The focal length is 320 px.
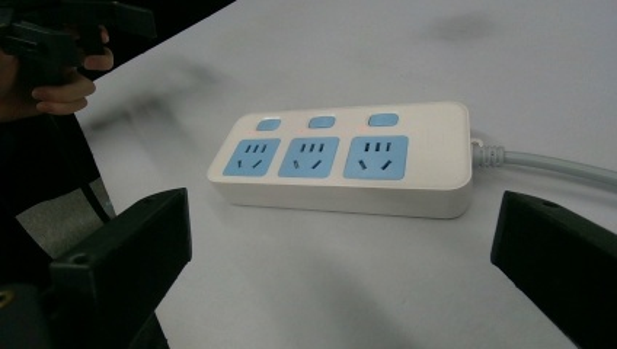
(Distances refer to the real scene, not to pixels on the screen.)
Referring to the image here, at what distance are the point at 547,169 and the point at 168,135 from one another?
0.317 metres

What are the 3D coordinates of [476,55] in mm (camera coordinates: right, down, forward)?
(140, -99, 262)

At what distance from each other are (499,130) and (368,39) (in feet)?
0.589

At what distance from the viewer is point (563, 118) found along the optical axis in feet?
0.642

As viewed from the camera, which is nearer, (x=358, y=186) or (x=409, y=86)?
(x=358, y=186)

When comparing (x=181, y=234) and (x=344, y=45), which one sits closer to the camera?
(x=181, y=234)

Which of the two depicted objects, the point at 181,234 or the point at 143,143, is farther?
the point at 143,143

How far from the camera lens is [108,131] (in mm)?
373

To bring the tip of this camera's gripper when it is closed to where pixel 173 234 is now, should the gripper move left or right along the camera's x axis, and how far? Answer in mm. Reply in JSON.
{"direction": "left", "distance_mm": 44}

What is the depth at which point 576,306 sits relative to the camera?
6.7 centimetres

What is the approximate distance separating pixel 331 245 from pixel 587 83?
20.1 centimetres

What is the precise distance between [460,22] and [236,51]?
268 millimetres

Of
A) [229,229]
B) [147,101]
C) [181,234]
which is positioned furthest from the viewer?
[147,101]

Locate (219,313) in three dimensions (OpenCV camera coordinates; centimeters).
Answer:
(-5.1, 8.0, 18.1)

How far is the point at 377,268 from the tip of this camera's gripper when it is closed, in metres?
0.079

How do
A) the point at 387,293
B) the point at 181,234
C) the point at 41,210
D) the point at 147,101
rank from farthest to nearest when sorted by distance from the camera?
the point at 41,210
the point at 147,101
the point at 387,293
the point at 181,234

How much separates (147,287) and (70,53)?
0.244 meters

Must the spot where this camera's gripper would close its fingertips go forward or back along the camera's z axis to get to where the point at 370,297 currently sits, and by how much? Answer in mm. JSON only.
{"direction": "forward", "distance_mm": 50}

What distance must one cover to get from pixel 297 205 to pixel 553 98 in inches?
7.27

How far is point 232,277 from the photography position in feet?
0.635

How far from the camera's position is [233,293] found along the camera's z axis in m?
0.187

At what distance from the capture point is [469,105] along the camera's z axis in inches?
8.97

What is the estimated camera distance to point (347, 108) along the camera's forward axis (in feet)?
0.727

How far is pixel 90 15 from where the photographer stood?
11.54 inches

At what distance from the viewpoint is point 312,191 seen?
0.189m

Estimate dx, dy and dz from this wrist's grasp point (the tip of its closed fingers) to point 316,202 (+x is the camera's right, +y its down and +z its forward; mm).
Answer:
(-4, 11, 85)

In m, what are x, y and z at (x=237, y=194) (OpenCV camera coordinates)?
(-0.047, 0.014, 0.215)
